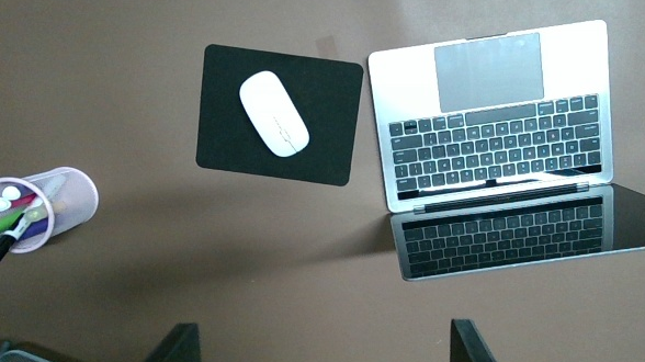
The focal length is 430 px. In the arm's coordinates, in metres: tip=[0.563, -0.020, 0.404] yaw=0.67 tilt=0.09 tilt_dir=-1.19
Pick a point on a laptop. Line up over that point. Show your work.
Laptop: pixel (490, 121)
Where the gripper would land: (354, 163)
Gap right in the image ≈ 0.176 m
Gap up in the image ≈ 0.053 m
Image right, in the arm's axes = (cos(yaw), sin(yaw)) = (cos(0.67), sin(0.67)) = (0.784, 0.621)
Image up, in the arm's axes = (-sin(yaw), cos(yaw)) = (-0.621, 0.784)
Move = gap right × image right + gap up × image up = 0.176 × (0.784, 0.621) + 0.053 × (-0.621, 0.784) = (0.105, 0.151) m
Target = tip + move = (0.563, -0.020) + (0.105, 0.151) = (0.668, 0.131) m
Length of the move = √(0.105² + 0.151²) = 0.184 m
Lined up before moving (within 0.02 m)? 0.184 ≥ 0.02, so no
